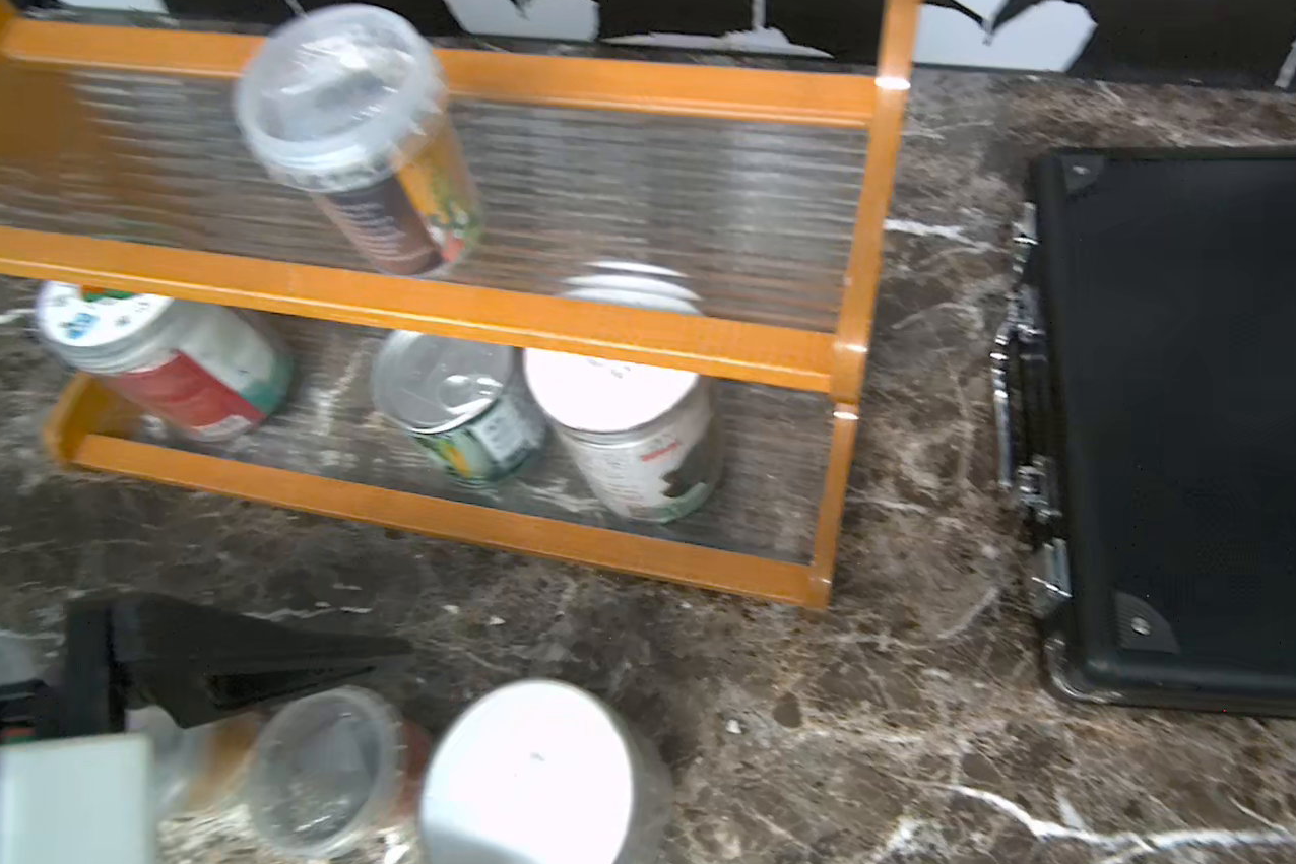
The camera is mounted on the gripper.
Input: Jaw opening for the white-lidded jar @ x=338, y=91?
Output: 61 millimeters
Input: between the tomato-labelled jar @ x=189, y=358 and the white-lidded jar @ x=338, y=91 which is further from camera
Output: the tomato-labelled jar
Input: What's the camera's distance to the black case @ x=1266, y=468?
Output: 323 millimeters
